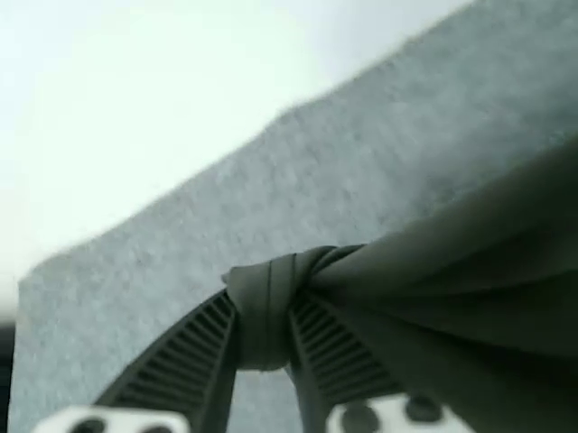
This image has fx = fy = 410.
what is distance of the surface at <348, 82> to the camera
Approx. 13 in.
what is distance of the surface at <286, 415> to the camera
Approx. 10 in.
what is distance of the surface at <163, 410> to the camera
Approx. 3 in.
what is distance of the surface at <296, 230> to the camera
Approx. 12 in.
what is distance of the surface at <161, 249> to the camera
Approx. 15 in.
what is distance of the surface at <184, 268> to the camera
Approx. 14 in.
